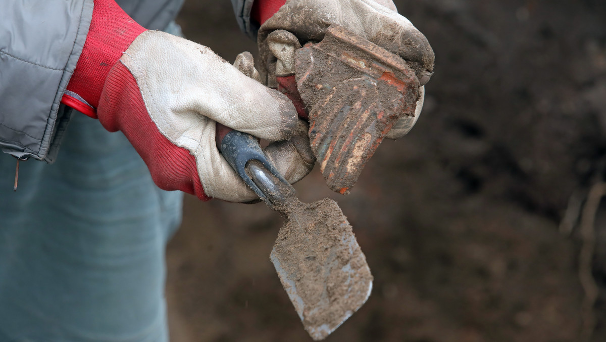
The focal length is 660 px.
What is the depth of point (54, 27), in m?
0.417
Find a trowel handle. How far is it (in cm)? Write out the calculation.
Pixel: (242, 163)
Edge pixels: (217, 123), (281, 201)
Span in the image = sqrt((281 - 217)^2 + (201 - 123)^2) = 101 px
Physical span ≈ 6.6 cm
Distance = focal length * physical span / span in the image = 660 * 6.6 / 101 = 43.1 cm
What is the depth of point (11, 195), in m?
0.562
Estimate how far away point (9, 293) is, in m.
0.620
